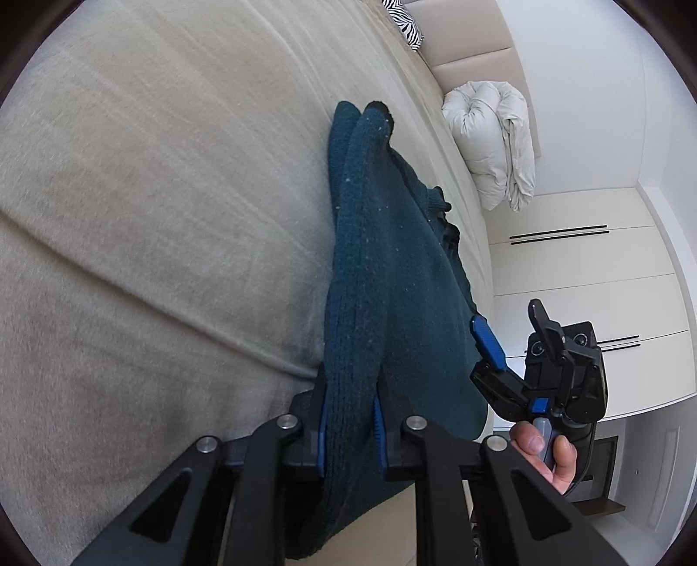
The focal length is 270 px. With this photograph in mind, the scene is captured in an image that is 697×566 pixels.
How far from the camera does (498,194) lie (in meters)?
1.200

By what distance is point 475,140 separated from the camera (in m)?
0.965

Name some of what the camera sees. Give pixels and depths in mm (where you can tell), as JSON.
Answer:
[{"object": "zebra-striped pillow", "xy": [408, 21]}, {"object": "rolled white duvet", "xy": [493, 144], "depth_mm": 953}, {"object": "dark teal knit sweater", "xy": [392, 279]}, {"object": "beige bed", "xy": [153, 217]}]

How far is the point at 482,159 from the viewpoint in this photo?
3.408ft

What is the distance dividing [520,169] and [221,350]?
4.731 feet

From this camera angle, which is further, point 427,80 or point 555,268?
point 555,268

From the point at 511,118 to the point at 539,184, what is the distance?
1.457 m

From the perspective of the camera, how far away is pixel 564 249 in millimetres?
1629

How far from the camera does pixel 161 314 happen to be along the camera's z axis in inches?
2.38

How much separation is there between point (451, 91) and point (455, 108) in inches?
12.77

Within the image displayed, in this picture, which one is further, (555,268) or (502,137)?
(555,268)

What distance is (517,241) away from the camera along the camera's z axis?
1.924 meters

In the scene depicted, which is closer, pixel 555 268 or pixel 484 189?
pixel 484 189

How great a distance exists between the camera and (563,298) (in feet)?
4.996

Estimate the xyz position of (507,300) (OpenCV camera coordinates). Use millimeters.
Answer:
(1232, 10, 1808)

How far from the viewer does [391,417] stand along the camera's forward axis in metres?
0.090

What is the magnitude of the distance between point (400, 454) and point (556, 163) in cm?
259.3

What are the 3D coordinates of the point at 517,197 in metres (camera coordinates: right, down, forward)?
(0.915, -0.552, 1.158)
